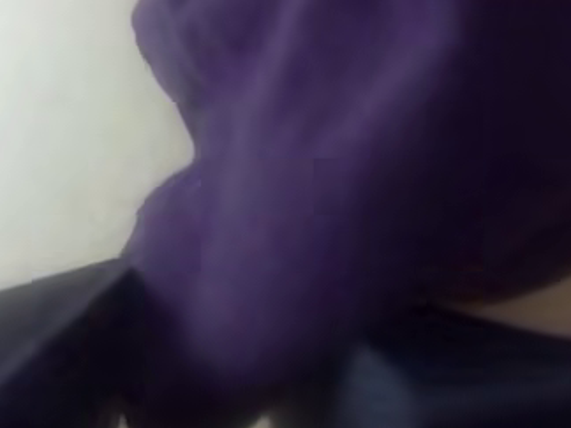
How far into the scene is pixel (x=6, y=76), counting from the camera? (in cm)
15.8

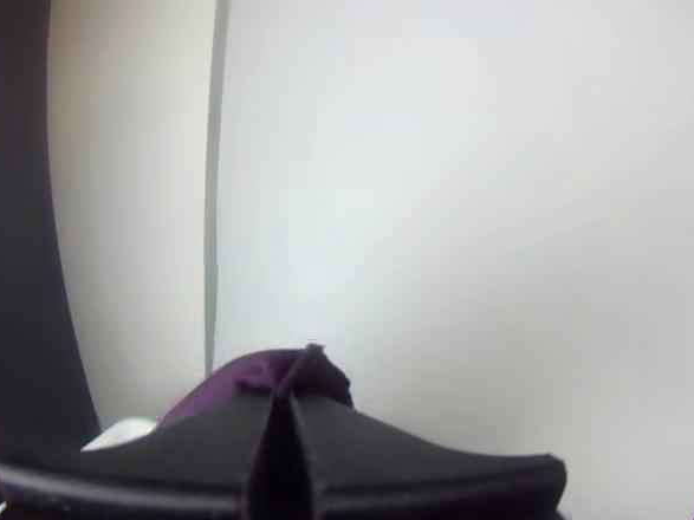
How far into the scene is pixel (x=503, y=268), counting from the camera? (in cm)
50.4

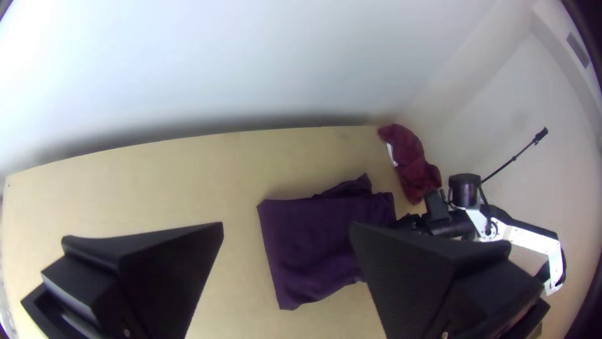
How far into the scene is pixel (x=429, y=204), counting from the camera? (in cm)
34.1

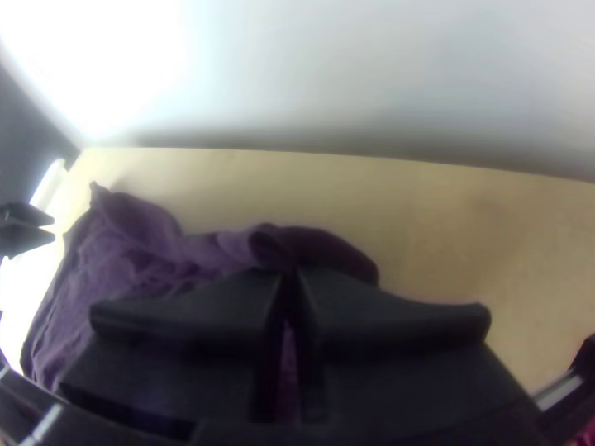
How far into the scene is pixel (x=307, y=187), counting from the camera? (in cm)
27.5

